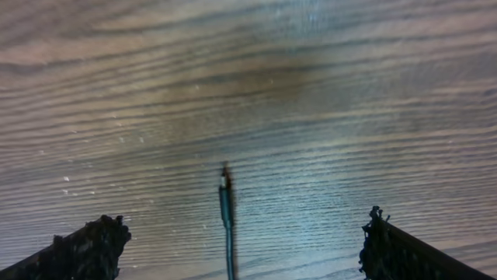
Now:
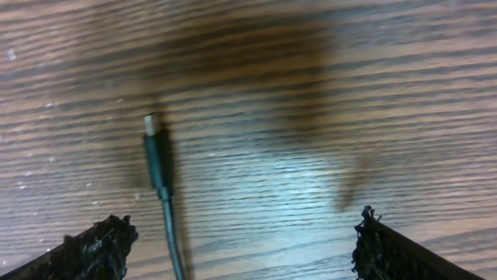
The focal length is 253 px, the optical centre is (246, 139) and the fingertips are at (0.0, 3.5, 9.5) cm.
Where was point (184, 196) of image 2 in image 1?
[237, 226]
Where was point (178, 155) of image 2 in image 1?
[235, 199]
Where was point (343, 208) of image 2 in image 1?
[345, 234]
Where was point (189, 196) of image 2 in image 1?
[240, 226]
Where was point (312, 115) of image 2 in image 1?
[323, 174]
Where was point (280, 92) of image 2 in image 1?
[303, 161]
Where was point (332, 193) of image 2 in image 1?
[337, 223]
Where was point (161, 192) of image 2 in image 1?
[227, 223]
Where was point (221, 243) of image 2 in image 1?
[261, 260]
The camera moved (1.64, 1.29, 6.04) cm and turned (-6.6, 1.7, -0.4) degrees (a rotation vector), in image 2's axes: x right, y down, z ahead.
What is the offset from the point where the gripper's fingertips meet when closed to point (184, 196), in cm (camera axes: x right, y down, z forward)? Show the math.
Match in image 1: (237, 226)
Lens distortion: small
Without the rotation = (237, 226) rotated by (6.6, -1.7, 0.4) degrees = (229, 195)
Shift in x = 229 - 184 = 45 px
Pixels from centre = 229 - 246 = -17 px
Depth = (focal length × move right - pixels from centre × move ahead) / shift = (253 × 1.64 - (-17) × 6.04) / 45 = (414.92 - (-102.68)) / 45 = 517.6 / 45 = 11.5 cm
Right of the camera = (x - centre x) × depth / focal length = (184 - 246) × 11.5 / 253 = -2.8 cm
Down from the camera = (y - centre y) × depth / focal length = (196 - 139) × 11.5 / 253 = 2.6 cm
From the fingertips = (right, down, depth) - fingertips = (-2.8, 2.6, 11.5) - (0.0, 3.5, 9.5) = (-2.8, -0.9, 2.0) cm
Between the fingers? no
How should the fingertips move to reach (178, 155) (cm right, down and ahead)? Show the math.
Match in image 1: (235, 199)
Lens distortion: small
Without the rotation = (235, 199) rotated by (6.6, -1.7, 0.4) degrees = (227, 169)
Shift in x = 227 - 178 = 49 px
Pixels from centre = 227 - 246 = -19 px
Depth = (focal length × move right - pixels from centre × move ahead) / shift = (253 × 1.64 - (-19) × 6.04) / 49 = (414.92 - (-114.76)) / 49 = 529.68 / 49 = 10.8 cm
Right of the camera = (x - centre x) × depth / focal length = (178 - 246) × 10.8 / 253 = -2.9 cm
Down from the camera = (y - centre y) × depth / focal length = (155 - 139) × 10.8 / 253 = 0.7 cm
From the fingertips = (right, down, depth) - fingertips = (-2.9, 0.7, 10.8) - (0.0, 3.5, 9.5) = (-2.9, -2.8, 1.3) cm
Between the fingers? no
